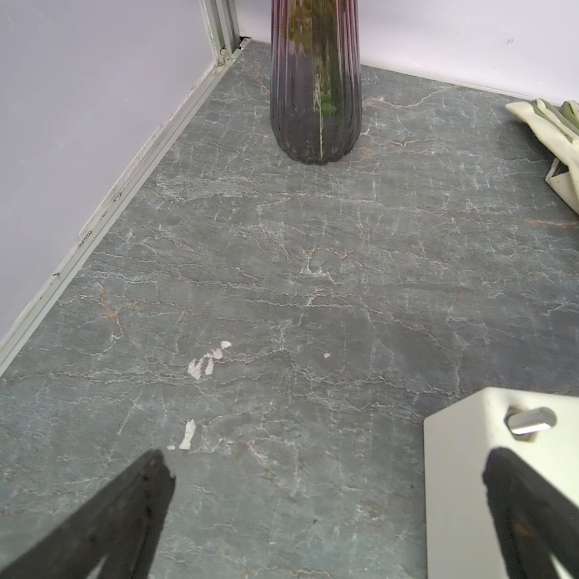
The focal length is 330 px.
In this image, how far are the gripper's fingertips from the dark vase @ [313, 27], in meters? 0.313
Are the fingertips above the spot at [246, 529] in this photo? yes
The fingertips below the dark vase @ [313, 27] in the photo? yes
